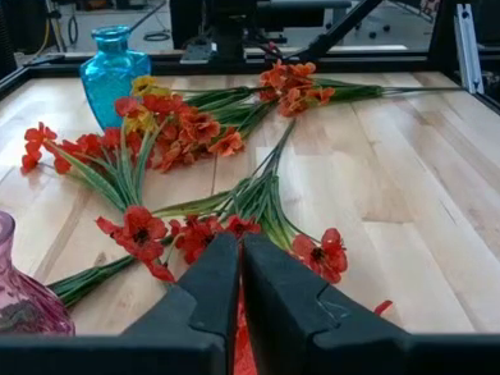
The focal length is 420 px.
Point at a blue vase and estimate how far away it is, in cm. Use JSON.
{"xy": [117, 64], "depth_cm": 48.1}
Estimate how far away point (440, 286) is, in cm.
29.1
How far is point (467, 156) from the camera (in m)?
0.445
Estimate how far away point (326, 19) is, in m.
1.009
